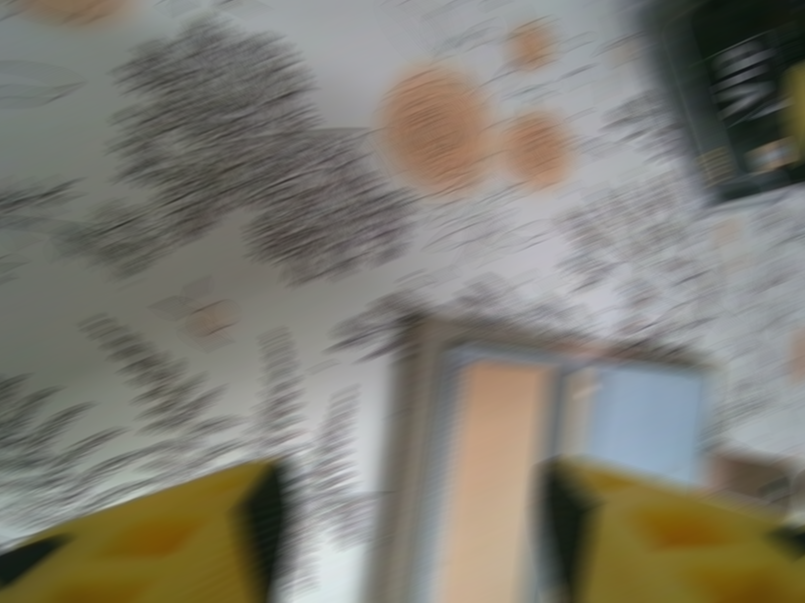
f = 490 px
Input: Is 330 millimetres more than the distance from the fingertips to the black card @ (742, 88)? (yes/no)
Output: yes
